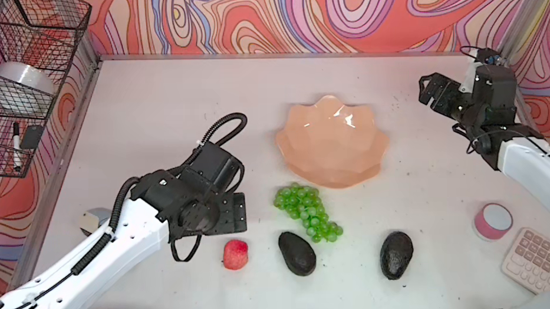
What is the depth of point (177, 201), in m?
0.541
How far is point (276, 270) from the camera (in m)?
0.862
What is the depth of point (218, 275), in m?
0.853
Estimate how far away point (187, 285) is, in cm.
85.0
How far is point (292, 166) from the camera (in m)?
0.972
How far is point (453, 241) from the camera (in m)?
0.892
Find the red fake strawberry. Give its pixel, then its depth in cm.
(234, 257), 82.5 cm
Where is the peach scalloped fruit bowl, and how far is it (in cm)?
(334, 144), 103.3 cm
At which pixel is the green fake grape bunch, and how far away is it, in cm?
(305, 203), 90.0 cm
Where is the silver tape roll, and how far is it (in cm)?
(24, 86), 71.0 cm
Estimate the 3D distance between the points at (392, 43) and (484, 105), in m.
0.544
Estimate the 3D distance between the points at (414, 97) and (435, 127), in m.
0.107
